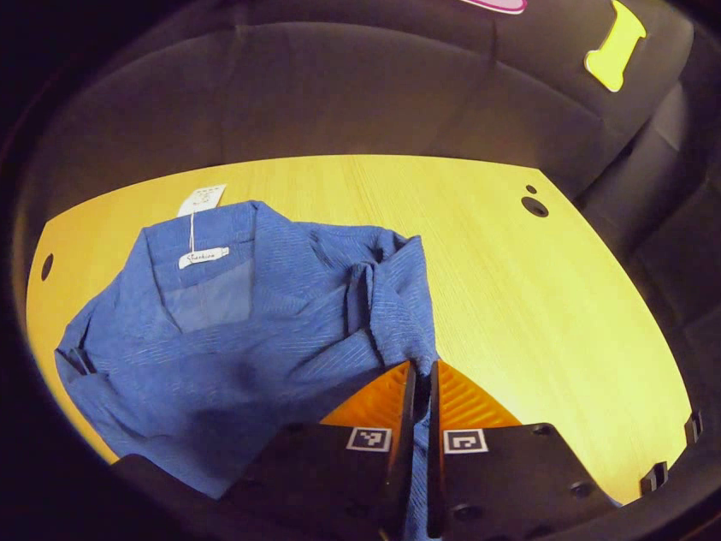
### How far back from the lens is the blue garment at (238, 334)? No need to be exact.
8 inches

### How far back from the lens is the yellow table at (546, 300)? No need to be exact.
10 inches

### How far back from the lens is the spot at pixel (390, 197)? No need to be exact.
13 inches

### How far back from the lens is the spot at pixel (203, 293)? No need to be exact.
9 inches

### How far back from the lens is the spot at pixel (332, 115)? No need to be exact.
12 inches

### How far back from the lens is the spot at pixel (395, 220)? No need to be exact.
12 inches

